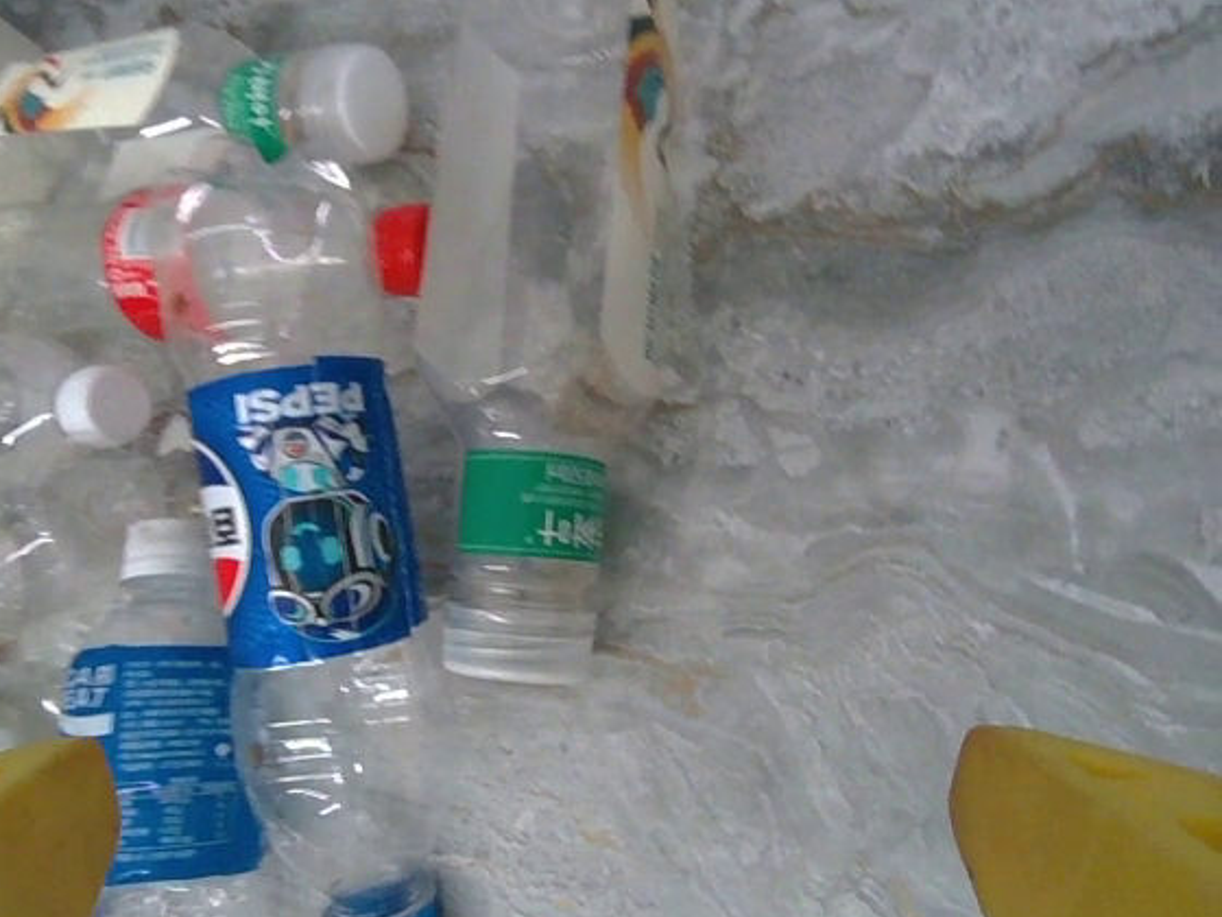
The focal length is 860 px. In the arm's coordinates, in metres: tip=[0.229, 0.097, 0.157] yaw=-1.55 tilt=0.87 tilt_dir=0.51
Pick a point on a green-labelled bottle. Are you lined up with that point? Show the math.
Green-labelled bottle: at (529, 529)
Going straight down, the gripper lands at: (814, 738)
Offset right in the image ≈ -0.054 m
Offset up in the image ≈ 0.051 m
Image right, in the arm's axes = (cos(yaw), sin(yaw)) = (cos(-1.55), sin(-1.55)) = (0.021, -1.000)
Image up, in the arm's axes = (-sin(yaw), cos(yaw)) = (1.000, 0.021)
Move = offset right × image right + offset up × image up = -0.054 × (0.021, -1.000) + 0.051 × (1.000, 0.021) = (0.050, 0.055) m
Target = tip + move = (0.229, 0.097) + (0.050, 0.055) = (0.279, 0.152) m
Length of the move = √(0.050² + 0.055²) = 0.074 m
Lined up (within 0.02 m)? 0.074 ≥ 0.02, so no
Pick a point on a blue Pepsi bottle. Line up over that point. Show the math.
Blue Pepsi bottle: at (310, 507)
Going straight down, the gripper lands at: (814, 738)
Offset right in the image ≈ -0.105 m
Offset up in the image ≈ 0.059 m
Image right, in the arm's axes = (cos(yaw), sin(yaw)) = (cos(-1.55), sin(-1.55)) = (0.021, -1.000)
Image up, in the arm's axes = (-sin(yaw), cos(yaw)) = (1.000, 0.021)
Move = offset right × image right + offset up × image up = -0.105 × (0.021, -1.000) + 0.059 × (1.000, 0.021) = (0.057, 0.106) m
Target = tip + move = (0.229, 0.097) + (0.057, 0.106) = (0.286, 0.203) m
Length of the move = √(0.057² + 0.106²) = 0.120 m
Lined up to begin with (within 0.02 m)? 0.120 ≥ 0.02, so no
